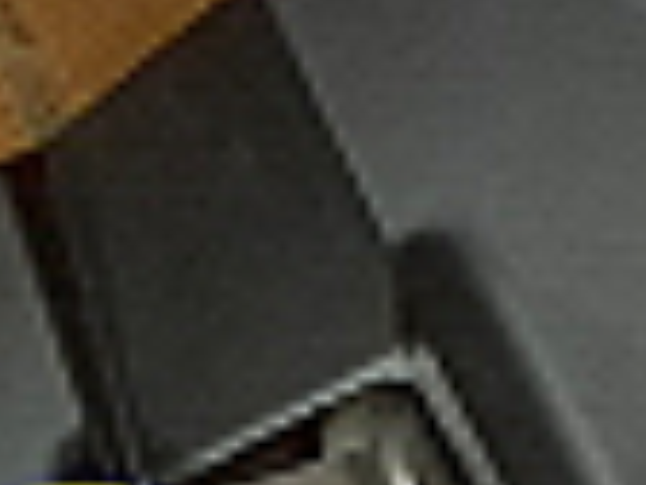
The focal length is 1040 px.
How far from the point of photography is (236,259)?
21.59 inches

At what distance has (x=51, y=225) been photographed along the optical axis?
1.989 feet

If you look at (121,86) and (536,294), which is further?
(121,86)

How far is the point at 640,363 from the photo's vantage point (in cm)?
42.4

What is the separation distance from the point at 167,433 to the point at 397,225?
171mm

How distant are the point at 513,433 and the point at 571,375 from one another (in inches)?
1.32

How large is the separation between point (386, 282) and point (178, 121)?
0.170 m

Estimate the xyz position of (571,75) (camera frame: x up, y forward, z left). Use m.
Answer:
(0.066, 0.457, -0.097)

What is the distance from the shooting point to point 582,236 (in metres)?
0.443

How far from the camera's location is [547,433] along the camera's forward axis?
0.425 meters

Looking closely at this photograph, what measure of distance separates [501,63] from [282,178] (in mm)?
127

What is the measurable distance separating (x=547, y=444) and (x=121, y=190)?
29.4cm

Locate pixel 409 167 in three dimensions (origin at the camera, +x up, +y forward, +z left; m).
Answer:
(0.032, 0.480, -0.036)

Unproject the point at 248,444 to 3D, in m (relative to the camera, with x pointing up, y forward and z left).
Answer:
(-0.102, 0.523, 0.038)

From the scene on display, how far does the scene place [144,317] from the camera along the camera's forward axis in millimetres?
573

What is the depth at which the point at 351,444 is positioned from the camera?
384mm

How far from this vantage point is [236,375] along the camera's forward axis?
0.532 meters

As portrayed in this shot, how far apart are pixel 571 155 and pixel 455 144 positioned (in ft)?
0.158

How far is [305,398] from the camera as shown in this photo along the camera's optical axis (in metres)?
0.509
